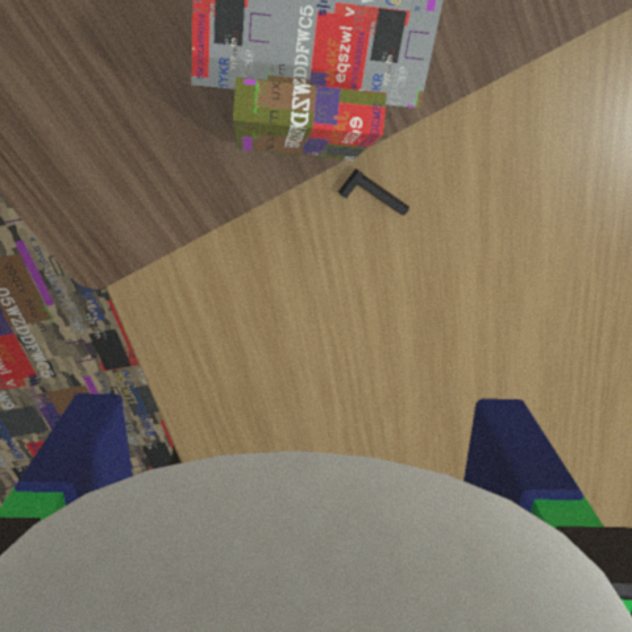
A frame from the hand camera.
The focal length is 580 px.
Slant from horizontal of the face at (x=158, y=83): 0 degrees
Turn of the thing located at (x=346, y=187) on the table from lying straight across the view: 36 degrees
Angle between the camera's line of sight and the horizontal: 57 degrees
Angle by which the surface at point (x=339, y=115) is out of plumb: 64 degrees
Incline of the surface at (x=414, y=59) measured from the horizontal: 0 degrees
